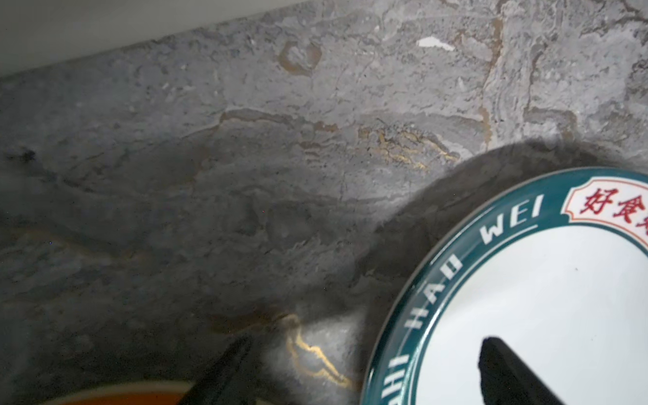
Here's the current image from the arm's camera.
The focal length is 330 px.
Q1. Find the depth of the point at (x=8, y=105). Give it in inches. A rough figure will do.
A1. 4

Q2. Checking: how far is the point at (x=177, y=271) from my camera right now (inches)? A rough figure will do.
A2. 5

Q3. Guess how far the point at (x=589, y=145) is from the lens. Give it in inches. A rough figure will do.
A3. 5

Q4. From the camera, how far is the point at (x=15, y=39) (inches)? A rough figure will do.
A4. 4

